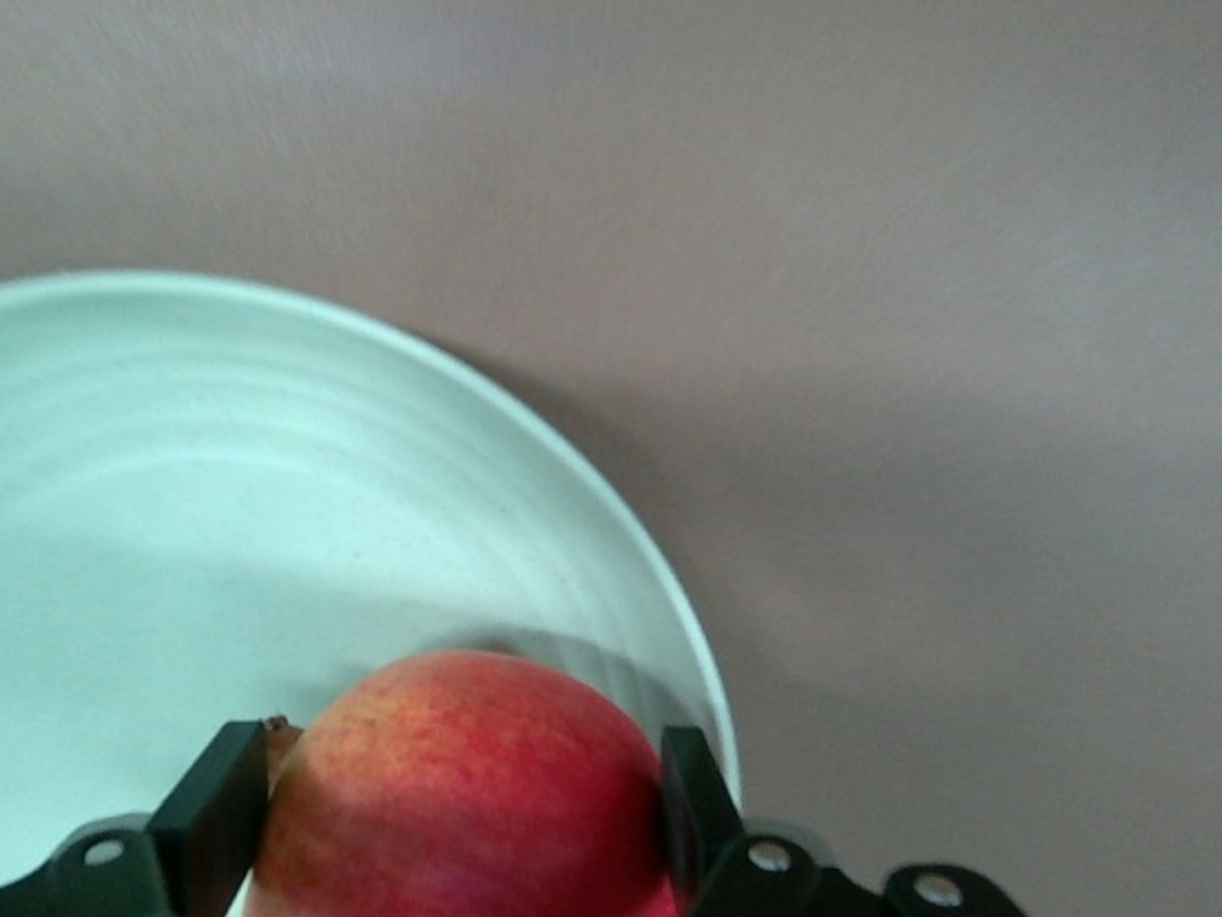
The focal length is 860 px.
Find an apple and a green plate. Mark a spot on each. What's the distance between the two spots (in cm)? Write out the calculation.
Apple: at (465, 822), depth: about 12.8 cm
Green plate: at (147, 537), depth: about 18.0 cm
Difference across the image: about 8.0 cm
Depth difference = 18.0 - 12.8 = 5.2 cm
Distance = sqrt(difference across the image^2 + depth difference^2) = sqrt(8.0^2 + 5.2^2) = 9.5 cm
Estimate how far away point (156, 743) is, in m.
0.189
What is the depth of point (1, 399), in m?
0.168
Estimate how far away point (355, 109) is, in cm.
17.0
